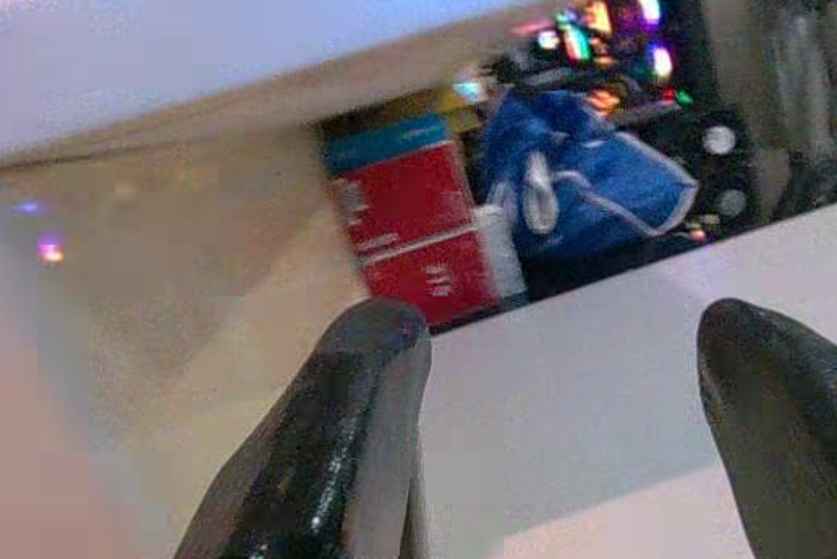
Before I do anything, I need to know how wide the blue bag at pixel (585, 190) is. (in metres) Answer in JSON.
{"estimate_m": 0.256}
